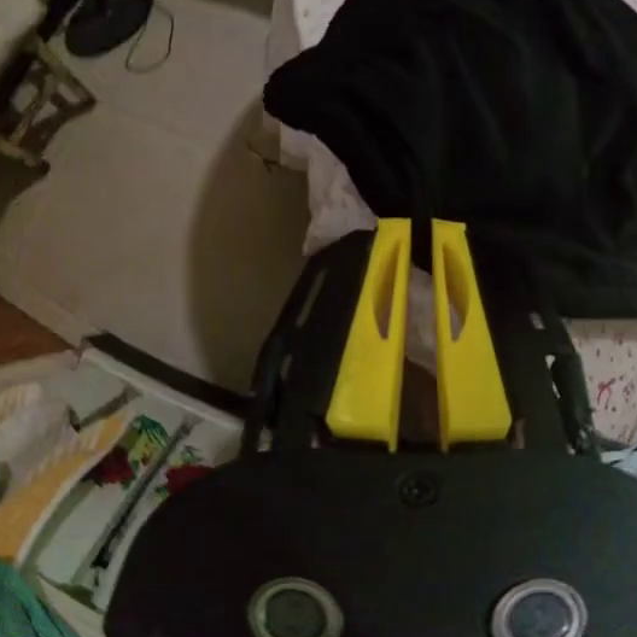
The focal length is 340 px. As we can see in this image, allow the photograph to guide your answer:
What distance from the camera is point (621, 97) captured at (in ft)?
0.57

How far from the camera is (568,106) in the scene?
0.18 meters

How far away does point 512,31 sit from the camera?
16.8cm

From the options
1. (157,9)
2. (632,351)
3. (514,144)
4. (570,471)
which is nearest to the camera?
(570,471)

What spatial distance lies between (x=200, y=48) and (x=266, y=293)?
80.9 cm

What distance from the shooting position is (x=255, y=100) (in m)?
0.88

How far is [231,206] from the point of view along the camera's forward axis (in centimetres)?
91.6

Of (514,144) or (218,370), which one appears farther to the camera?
(218,370)

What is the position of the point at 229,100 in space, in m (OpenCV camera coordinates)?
(-0.306, -0.617, 0.884)

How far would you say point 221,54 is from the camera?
0.87m

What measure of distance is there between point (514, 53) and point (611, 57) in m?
0.14

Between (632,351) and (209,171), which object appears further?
(209,171)

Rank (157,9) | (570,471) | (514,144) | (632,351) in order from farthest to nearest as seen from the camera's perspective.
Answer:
(157,9), (632,351), (514,144), (570,471)

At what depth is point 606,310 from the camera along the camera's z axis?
198mm

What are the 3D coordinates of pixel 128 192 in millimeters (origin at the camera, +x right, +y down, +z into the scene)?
(-575, -318, 898)

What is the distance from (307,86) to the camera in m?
0.18

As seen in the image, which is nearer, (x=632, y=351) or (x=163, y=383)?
(x=632, y=351)

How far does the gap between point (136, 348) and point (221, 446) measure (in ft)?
1.65

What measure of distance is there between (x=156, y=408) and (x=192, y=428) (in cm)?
7.4

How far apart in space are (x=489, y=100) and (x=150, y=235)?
950mm

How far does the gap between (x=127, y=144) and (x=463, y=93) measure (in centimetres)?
104.9

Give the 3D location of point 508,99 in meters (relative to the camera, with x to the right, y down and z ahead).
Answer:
(0.126, -0.149, 0.173)

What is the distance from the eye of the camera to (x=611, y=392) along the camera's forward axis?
22.2cm
